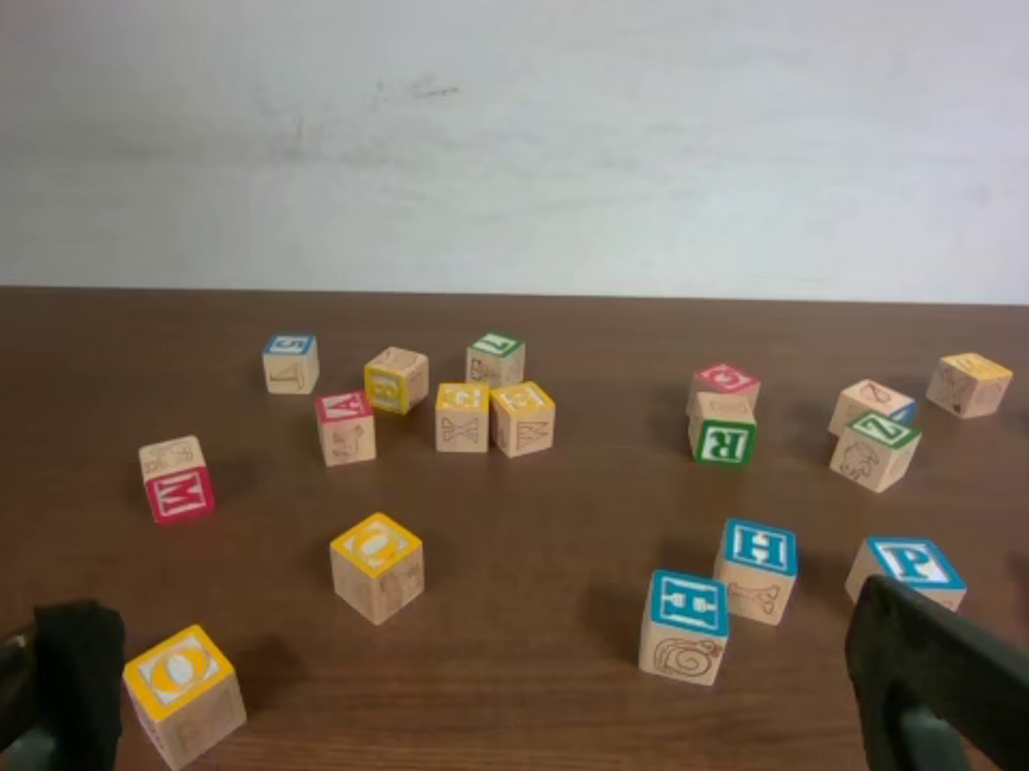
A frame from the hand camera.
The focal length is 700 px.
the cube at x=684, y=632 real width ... 3.2 centimeters.
